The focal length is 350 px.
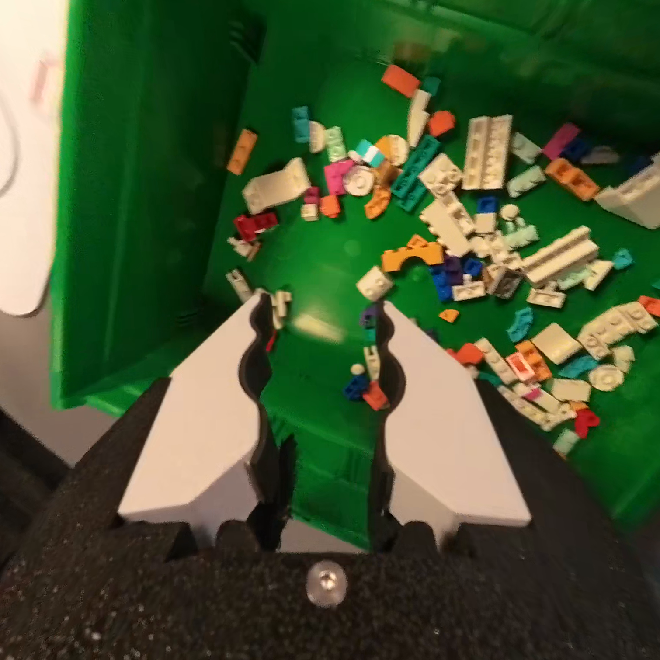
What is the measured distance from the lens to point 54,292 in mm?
145

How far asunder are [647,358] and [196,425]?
9.35 inches

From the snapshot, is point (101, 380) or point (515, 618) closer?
point (515, 618)

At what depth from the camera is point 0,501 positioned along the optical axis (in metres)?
1.590

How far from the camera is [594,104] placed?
156 mm

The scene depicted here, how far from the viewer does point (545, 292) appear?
0.645ft

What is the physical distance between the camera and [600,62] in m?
0.130

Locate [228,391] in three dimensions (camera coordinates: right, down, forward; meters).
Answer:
(-0.025, 0.016, 0.087)

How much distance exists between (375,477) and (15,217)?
31.6cm

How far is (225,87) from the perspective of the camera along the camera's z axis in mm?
182

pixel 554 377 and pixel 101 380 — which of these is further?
pixel 554 377

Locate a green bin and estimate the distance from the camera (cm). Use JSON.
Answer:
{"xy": [139, 147], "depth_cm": 15.0}

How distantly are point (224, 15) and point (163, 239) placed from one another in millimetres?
105

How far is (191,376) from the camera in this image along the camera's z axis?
0.092m

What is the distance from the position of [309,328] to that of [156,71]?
0.488 ft

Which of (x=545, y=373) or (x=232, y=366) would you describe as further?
(x=545, y=373)

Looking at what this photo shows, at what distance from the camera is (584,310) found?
7.92 inches

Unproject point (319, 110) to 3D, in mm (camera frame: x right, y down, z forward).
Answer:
(-6, -119, 197)
